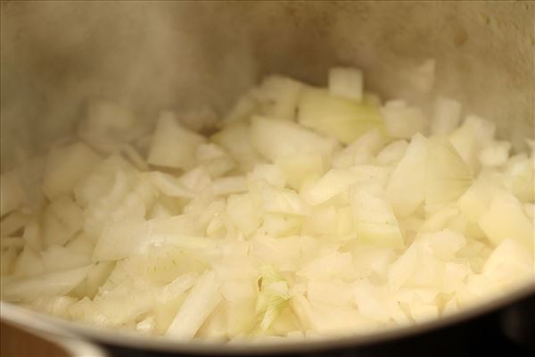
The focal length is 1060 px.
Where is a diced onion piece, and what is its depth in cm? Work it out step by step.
Location: (337, 115)
Edges: (299, 105), (383, 127)
Apparent span = sqrt((383 - 299)^2 + (127 - 105)^2) = 87 px
Real span: about 2.2 cm
Depth = focal length * real span / apparent span = 1060 * 2.2 / 87 = 26.8 cm
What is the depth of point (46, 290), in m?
0.237
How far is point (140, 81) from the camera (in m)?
0.274
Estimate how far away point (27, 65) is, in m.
0.257
